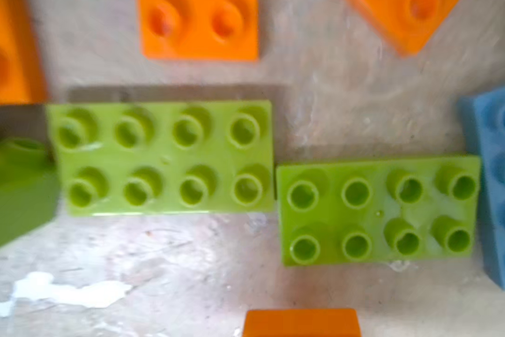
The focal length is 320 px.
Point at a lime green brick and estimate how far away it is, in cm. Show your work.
Position in the image: (392, 208)
Edge pixels: (279, 215), (476, 205)
Apparent size = √((476 - 279)² + (215 - 205)²) = 197 px
Actual size ≈ 6.2 cm
Distance from the camera = focal length × actual size / apparent size = 320 × 6.2 / 197 = 10.1 cm
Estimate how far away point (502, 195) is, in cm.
10.0
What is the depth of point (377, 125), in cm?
10.3
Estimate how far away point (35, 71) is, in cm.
9.3
